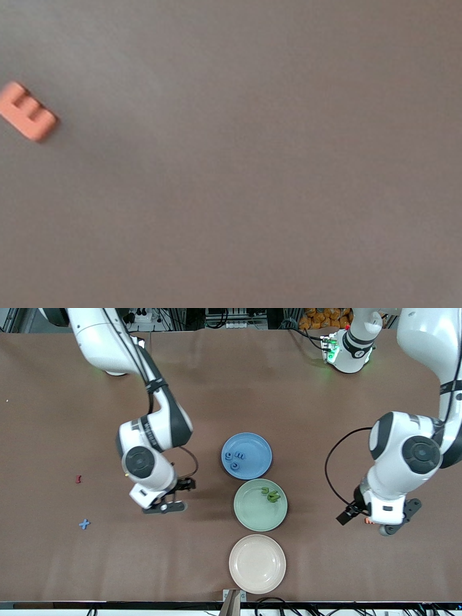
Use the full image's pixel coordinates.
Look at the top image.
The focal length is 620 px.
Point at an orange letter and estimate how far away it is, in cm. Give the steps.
Position in the image: (24, 112)
Endpoints: (0, 91), (49, 135)
Size in the image = sqrt((49 - 0)**2 + (135 - 91)**2) = 66 px
Physical size ~ 3.7 cm
Depth = focal length * physical size / size in the image = 620 * 3.7 / 66 = 34.8 cm
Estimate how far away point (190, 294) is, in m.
0.38
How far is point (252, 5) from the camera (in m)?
0.37
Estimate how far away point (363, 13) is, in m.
0.38
